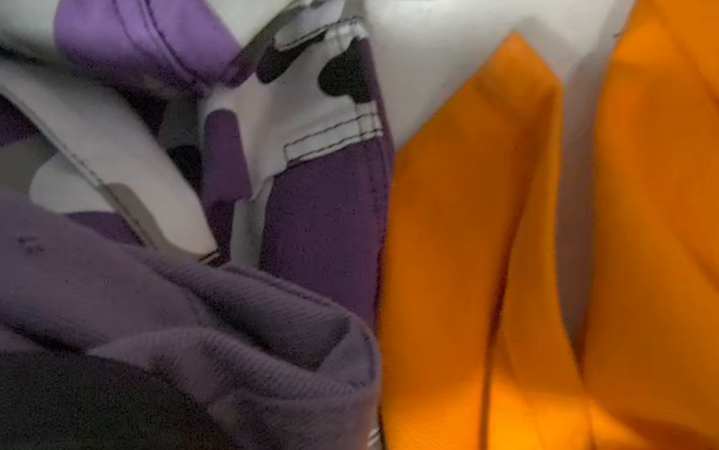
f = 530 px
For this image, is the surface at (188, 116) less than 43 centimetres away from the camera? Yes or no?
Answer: Yes
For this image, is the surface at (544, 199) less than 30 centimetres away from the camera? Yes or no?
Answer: Yes
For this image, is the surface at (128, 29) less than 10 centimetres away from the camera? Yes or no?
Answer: No
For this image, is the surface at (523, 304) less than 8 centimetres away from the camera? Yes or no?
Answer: No
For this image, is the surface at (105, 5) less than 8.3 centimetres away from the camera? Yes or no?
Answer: No
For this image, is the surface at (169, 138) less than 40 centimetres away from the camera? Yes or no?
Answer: Yes
